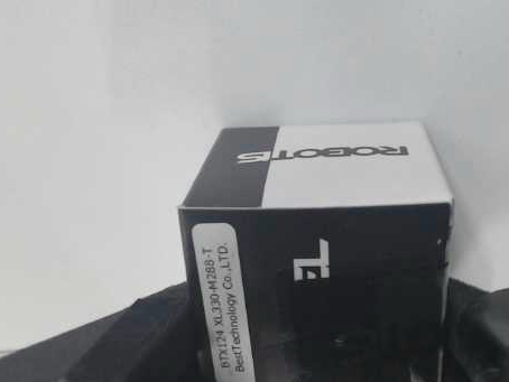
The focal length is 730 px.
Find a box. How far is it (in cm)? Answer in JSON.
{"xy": [317, 226], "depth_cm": 13.3}
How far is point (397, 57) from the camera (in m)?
0.162
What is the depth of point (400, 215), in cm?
13.1
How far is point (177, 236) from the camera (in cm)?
18.4
